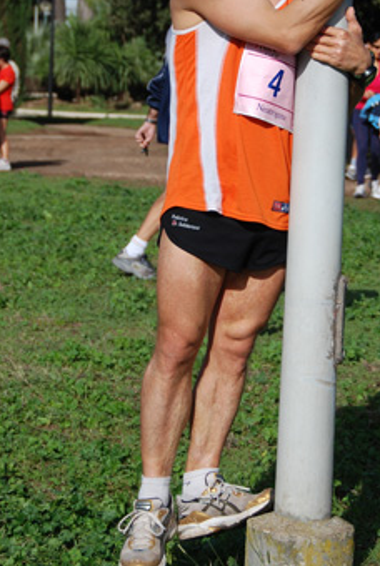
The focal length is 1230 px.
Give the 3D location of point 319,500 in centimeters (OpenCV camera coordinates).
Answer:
(37, 63, 361)

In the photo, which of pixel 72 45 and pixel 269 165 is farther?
pixel 72 45

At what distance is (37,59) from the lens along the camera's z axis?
34012 millimetres

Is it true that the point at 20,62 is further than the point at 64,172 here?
Yes

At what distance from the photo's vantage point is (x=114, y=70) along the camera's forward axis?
34.1 m

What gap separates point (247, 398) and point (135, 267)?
9.43 feet

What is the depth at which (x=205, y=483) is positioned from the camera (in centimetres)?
401

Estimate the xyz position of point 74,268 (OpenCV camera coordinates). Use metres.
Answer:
(-0.82, -0.10, 8.75)

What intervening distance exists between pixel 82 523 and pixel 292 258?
1.29 metres

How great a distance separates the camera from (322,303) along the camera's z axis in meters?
3.55

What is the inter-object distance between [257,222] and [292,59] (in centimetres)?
50

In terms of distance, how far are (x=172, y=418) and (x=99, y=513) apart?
25.5 inches

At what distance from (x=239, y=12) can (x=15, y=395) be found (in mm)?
2659

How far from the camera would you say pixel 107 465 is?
479cm

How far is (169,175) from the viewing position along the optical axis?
3820 mm

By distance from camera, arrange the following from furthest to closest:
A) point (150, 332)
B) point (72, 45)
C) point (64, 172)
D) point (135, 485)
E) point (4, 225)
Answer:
point (72, 45) → point (64, 172) → point (4, 225) → point (150, 332) → point (135, 485)

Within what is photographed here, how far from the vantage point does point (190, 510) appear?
156 inches

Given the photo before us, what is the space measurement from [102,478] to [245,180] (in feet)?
4.97

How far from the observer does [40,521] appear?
4.27 meters

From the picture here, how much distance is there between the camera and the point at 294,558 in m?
3.53

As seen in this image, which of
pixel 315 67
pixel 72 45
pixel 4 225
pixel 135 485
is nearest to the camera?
pixel 315 67

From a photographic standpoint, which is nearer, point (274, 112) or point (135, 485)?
point (274, 112)

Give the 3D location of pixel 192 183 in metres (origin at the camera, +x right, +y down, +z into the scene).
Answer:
(0.01, -0.30, 3.71)
